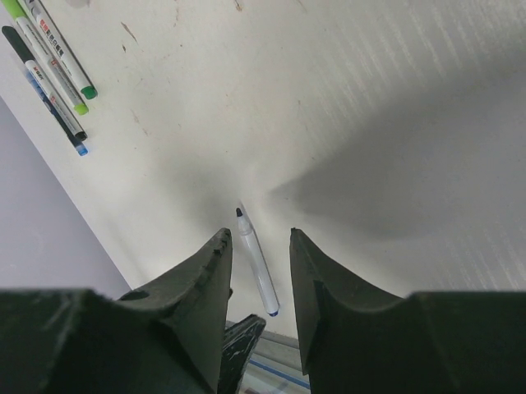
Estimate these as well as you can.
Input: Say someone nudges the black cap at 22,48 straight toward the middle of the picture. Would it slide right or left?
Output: Right
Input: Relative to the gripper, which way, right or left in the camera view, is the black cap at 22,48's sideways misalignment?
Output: Left
